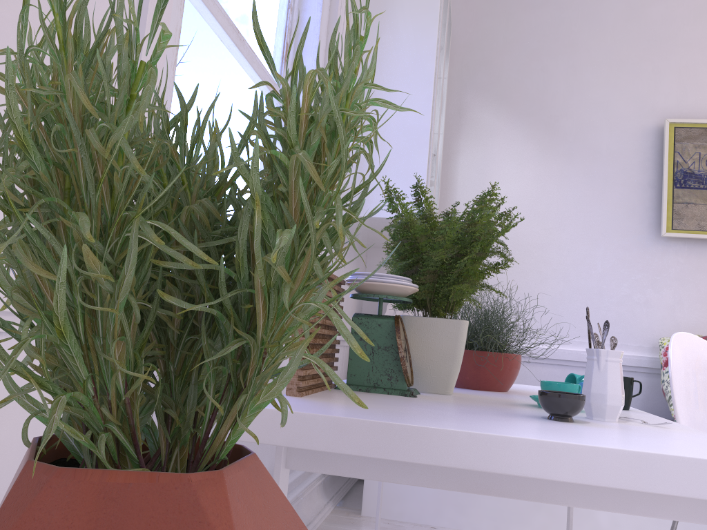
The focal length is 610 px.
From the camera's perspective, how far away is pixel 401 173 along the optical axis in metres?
2.53

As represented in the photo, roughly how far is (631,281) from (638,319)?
203 millimetres

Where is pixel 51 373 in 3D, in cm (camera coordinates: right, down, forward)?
(-12, 4, 25)

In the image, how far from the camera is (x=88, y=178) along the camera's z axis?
0.20 meters

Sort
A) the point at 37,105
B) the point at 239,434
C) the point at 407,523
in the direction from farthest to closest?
the point at 407,523, the point at 239,434, the point at 37,105

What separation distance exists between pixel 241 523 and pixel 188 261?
98mm

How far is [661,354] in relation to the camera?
3.00 metres

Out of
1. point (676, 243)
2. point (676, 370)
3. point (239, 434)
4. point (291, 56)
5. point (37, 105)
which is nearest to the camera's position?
point (37, 105)

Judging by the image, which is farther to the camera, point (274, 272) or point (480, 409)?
point (480, 409)

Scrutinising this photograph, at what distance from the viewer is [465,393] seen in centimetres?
151

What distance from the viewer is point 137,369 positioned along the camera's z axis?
23 cm

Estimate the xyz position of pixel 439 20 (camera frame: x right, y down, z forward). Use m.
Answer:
(0.37, -1.04, 2.60)

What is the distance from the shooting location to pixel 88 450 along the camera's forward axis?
0.77 ft

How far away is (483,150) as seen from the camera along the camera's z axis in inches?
135

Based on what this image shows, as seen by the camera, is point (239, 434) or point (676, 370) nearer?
point (239, 434)

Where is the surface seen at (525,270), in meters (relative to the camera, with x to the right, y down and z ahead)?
(0.93, 0.03, 3.31)

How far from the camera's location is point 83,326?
0.74 feet

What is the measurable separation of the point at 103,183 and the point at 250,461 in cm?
13

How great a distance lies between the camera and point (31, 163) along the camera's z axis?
8.1 inches

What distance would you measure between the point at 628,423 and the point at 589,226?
2.34 metres

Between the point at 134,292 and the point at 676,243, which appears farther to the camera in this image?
the point at 676,243

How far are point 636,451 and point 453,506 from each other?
189 cm

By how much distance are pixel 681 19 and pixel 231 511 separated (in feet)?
12.8
